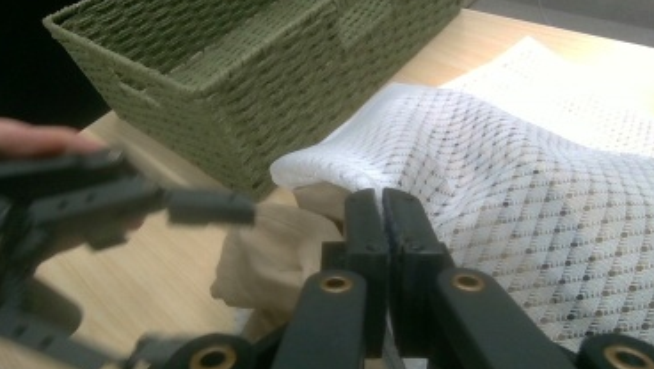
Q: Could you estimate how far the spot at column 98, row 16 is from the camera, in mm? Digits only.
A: 414
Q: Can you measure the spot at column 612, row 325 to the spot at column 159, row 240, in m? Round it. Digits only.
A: 0.33
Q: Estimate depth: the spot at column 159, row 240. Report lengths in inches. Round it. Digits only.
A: 13
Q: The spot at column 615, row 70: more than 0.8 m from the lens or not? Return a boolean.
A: false
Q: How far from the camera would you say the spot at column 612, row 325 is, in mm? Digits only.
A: 125
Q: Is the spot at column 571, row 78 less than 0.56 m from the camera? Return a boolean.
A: true
